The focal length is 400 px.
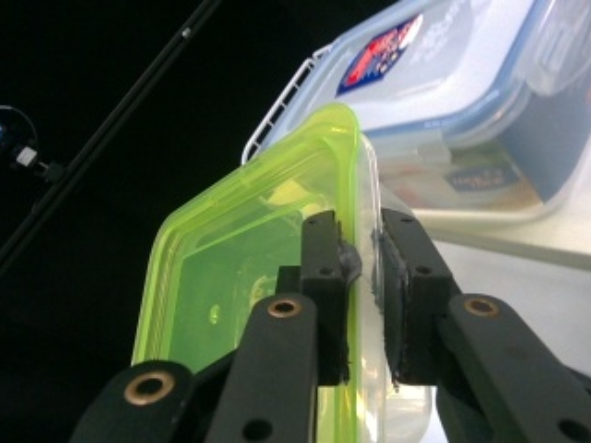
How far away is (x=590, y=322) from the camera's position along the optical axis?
11.60 inches

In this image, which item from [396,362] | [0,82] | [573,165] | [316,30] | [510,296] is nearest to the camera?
[396,362]

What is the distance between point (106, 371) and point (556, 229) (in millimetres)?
1309

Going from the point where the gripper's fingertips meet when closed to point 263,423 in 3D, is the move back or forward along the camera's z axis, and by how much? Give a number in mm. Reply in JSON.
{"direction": "back", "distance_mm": 61}

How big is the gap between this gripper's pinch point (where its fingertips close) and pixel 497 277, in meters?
0.323

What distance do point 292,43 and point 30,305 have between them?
1100 mm

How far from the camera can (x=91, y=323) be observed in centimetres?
117.1

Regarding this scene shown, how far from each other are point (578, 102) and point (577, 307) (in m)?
0.224

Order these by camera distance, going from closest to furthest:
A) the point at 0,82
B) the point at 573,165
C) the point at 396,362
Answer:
1. the point at 396,362
2. the point at 573,165
3. the point at 0,82

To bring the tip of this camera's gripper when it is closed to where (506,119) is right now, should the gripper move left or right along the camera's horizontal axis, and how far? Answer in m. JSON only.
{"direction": "right", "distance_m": 0.058}

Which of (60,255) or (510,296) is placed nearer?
(510,296)

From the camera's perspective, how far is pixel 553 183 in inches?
6.17

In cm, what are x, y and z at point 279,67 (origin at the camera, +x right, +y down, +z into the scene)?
(-5.1, -51.6, 134.7)

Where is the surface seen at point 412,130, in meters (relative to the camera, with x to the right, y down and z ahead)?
(0.046, -0.036, 0.156)

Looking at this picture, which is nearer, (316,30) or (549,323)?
(549,323)

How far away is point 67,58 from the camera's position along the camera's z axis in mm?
1058

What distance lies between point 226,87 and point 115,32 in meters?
0.325

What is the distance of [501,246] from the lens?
179 mm

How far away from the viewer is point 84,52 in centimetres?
107.3

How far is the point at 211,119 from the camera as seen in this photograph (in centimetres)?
125.8

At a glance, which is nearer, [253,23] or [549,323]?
[549,323]

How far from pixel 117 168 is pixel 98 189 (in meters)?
0.074

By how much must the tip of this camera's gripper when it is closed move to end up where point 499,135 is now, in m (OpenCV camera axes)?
(0.057, -0.037, 0.028)

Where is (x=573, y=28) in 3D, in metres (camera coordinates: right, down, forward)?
(0.104, -0.073, 0.143)

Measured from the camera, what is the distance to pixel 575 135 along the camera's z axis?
157 millimetres

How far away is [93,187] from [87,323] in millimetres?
385

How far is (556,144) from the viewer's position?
0.151 m
